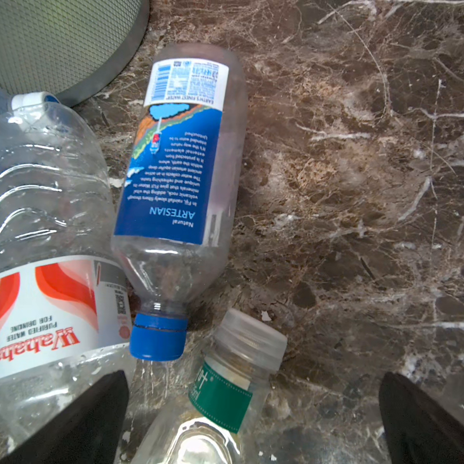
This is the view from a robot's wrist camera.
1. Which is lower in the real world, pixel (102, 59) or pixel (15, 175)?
Pixel (102, 59).
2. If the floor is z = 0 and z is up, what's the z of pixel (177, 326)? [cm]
Approximately 4.0cm.
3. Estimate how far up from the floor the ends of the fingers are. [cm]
Approximately 8.5cm.
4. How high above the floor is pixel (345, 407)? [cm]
Approximately 0.0cm.
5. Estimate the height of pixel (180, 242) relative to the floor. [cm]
Approximately 6.4cm.
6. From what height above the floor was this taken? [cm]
Approximately 19.0cm.
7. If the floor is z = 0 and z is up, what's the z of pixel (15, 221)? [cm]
Approximately 6.1cm.
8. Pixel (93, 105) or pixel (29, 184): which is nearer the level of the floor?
Pixel (93, 105).
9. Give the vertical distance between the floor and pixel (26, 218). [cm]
Approximately 6.1cm.
